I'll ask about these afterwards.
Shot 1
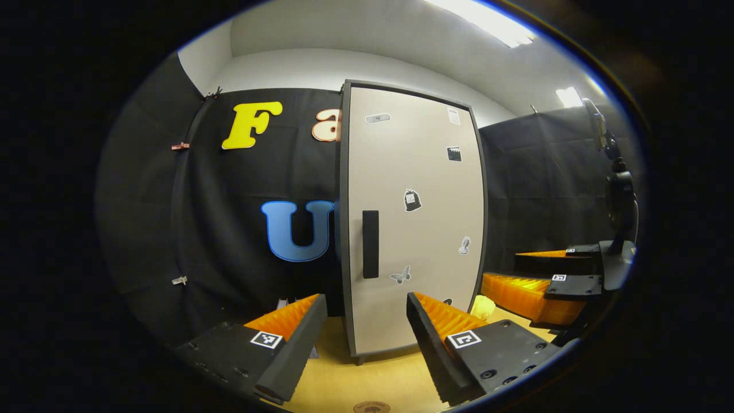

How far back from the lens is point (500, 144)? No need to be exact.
Somewhere near 1.05 meters.
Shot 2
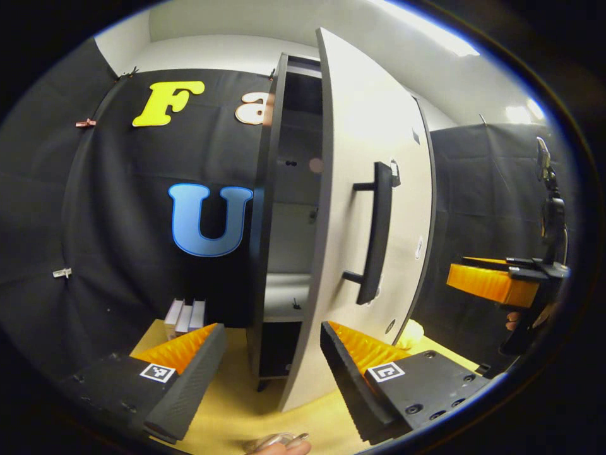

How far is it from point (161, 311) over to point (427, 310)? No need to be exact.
Around 1.66 meters.
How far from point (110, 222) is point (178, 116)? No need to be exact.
approx 0.56 meters
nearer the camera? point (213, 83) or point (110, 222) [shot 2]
Point (110, 222) is closest.
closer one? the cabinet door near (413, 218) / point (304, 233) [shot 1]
That would be the cabinet door near (413, 218).
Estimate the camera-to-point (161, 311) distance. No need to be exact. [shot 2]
Roughly 0.61 meters.
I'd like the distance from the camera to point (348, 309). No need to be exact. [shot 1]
Roughly 0.35 meters from the viewpoint.
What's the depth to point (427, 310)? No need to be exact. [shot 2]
Looks like 1.20 meters.
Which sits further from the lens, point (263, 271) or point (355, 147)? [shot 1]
Point (263, 271) is deeper.
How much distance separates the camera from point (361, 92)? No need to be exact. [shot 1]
Around 0.35 meters.
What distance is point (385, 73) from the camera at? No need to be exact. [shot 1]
1.01 meters from the camera.
